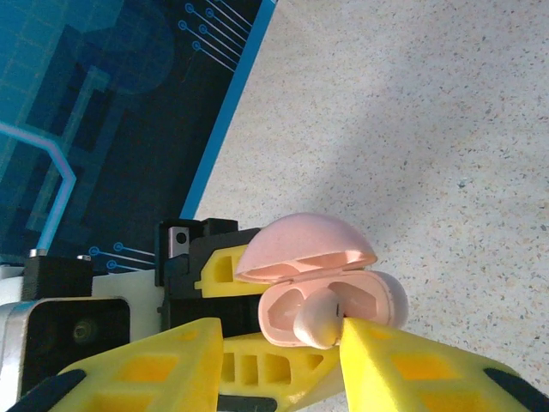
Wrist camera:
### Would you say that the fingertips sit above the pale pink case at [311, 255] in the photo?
no

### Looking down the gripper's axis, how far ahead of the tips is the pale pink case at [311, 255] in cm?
0.9 cm

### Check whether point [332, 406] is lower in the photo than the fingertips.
yes

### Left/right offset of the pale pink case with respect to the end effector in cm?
0.8 cm right

